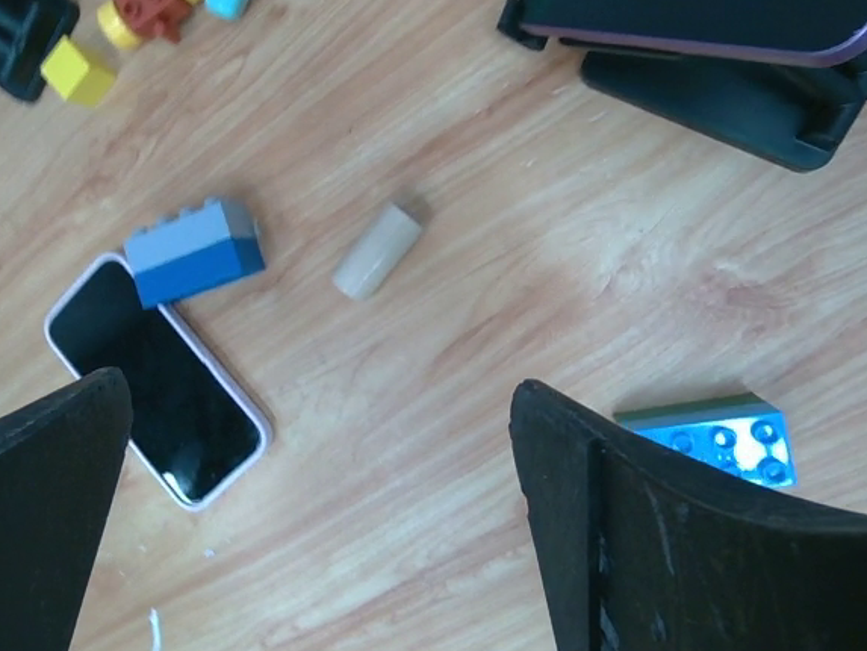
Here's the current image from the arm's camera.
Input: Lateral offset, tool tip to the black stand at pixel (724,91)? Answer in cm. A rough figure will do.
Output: right: 18 centimeters
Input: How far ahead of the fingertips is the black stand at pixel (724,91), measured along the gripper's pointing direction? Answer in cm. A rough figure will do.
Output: approx. 18 centimeters
